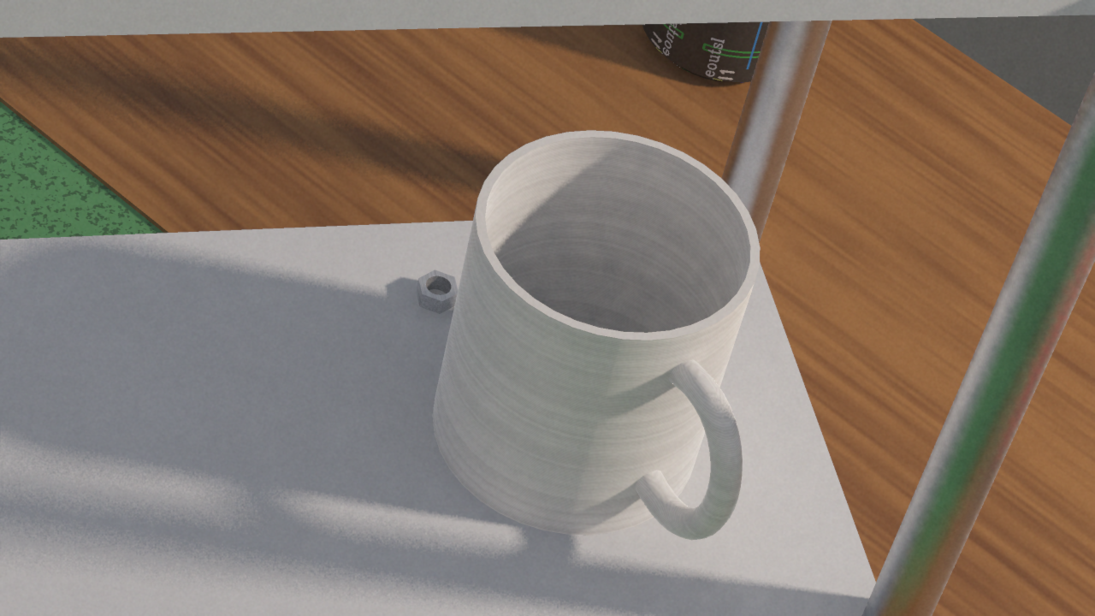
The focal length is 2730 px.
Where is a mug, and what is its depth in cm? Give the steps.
Position in the image: (583, 389)
Opposite edges: (580, 534), (613, 132)
Span in the image = sqrt((613 - 580)^2 + (534 - 132)^2) = 403 px
Real span: about 13.0 cm
Distance = focal length * real span / span in the image = 2730 * 13.0 / 403 = 88.1 cm
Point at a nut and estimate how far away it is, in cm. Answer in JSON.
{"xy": [438, 284], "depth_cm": 94.8}
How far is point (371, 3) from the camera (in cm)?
63.1
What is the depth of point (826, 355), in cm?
97.9
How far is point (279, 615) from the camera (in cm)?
84.6
